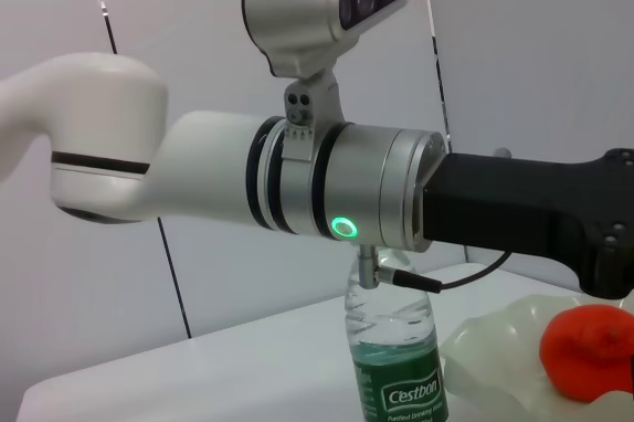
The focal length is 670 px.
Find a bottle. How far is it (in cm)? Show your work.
Location: (391, 330)
Endpoints: (354, 370), (439, 358)
Size in the image = √((439 − 354)² + (370 − 358)²) = 86 px
Actual size ≈ 5.7 cm
Depth = focal length × actual size ÷ size in the image = 670 × 5.7 ÷ 86 = 44.4 cm
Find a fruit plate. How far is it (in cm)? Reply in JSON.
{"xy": [494, 369], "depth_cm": 54.3}
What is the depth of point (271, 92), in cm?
85.1
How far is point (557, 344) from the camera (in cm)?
50.8
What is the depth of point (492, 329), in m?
0.561
